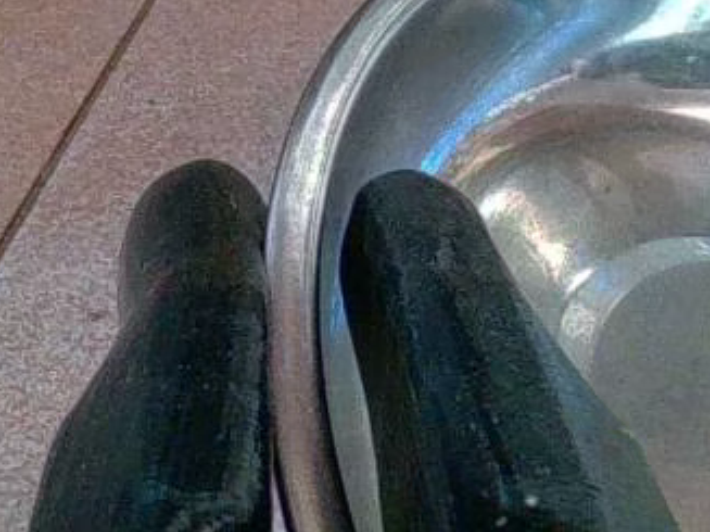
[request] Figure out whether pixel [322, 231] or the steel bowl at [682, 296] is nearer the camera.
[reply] Pixel [322, 231]
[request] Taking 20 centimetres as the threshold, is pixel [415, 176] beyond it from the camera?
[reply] No
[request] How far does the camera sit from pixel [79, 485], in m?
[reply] About 0.061 metres
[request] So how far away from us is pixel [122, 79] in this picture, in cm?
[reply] About 15.8 centimetres
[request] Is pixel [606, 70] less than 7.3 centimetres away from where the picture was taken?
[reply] No
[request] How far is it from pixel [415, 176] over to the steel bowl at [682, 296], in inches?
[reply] About 3.1 inches
